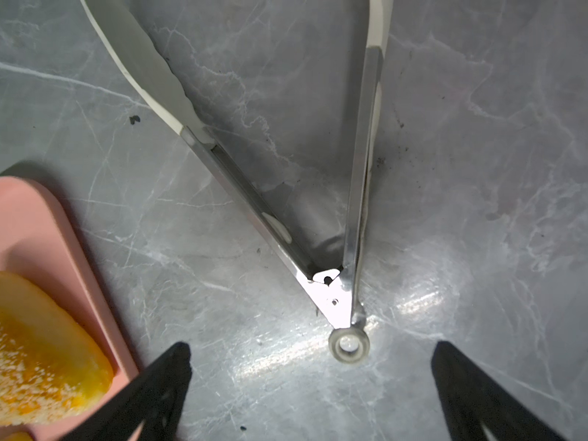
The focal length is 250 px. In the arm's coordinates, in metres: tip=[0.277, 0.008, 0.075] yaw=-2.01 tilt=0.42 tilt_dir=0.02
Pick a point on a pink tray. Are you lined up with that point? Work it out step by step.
Pink tray: at (20, 247)
Going straight down, the gripper lands at: (324, 299)
Offset right in the image ≈ -0.231 m
Offset up in the image ≈ 0.019 m
Image right, in the arm's axes = (cos(yaw), sin(yaw)) = (cos(-2.01), sin(-2.01)) = (-0.425, -0.905)
Image up, in the arm's axes = (-sin(yaw), cos(yaw)) = (0.905, -0.425)
Move = offset right × image right + offset up × image up = -0.231 × (-0.425, -0.905) + 0.019 × (0.905, -0.425) = (0.115, 0.201) m
New position = tip + move = (0.277, 0.008) + (0.115, 0.201) = (0.392, 0.209) m
Length of the move = √(0.115² + 0.201²) = 0.232 m
Lined up (within 0.02 m)? 0.232 ≥ 0.02, so no
